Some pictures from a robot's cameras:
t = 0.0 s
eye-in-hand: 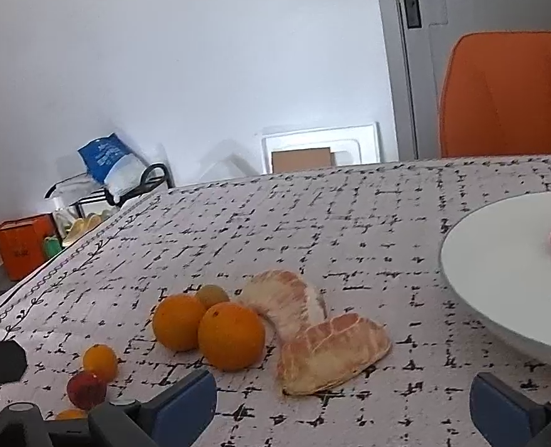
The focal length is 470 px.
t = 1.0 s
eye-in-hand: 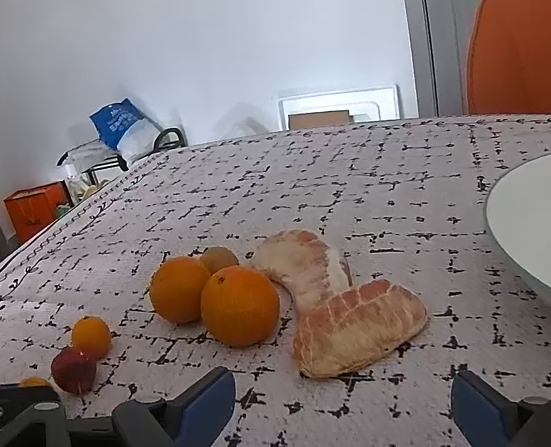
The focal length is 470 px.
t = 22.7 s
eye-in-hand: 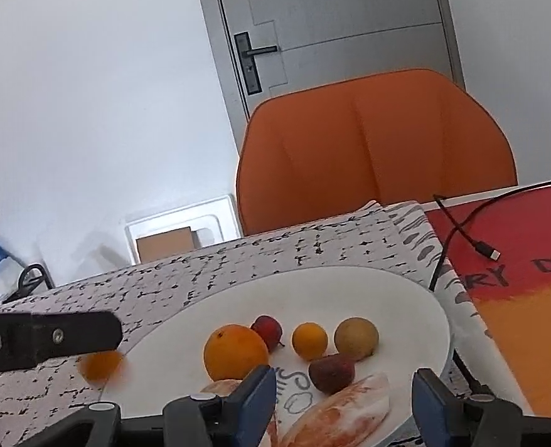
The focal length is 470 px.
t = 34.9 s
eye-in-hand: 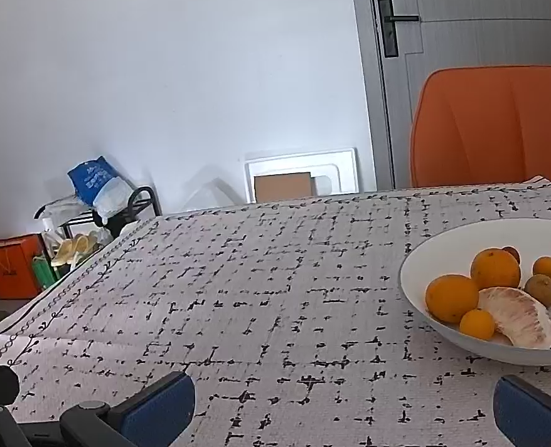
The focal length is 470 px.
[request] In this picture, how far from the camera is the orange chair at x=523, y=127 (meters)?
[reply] 0.82 m
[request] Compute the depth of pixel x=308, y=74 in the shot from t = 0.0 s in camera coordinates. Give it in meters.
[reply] 1.75 m
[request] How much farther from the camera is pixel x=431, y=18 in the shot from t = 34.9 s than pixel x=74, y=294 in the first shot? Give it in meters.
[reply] 1.18 m
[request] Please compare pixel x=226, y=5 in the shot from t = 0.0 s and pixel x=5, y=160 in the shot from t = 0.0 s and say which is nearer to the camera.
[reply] Pixel x=226, y=5 in the shot from t = 0.0 s
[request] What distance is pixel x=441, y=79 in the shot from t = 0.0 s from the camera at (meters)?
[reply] 1.60 m
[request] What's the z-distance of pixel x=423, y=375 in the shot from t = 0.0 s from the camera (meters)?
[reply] 0.23 m
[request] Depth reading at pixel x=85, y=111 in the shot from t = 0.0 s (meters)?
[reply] 2.10 m
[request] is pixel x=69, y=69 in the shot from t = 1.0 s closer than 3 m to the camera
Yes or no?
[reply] Yes
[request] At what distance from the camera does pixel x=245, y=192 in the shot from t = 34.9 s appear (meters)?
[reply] 2.03 m
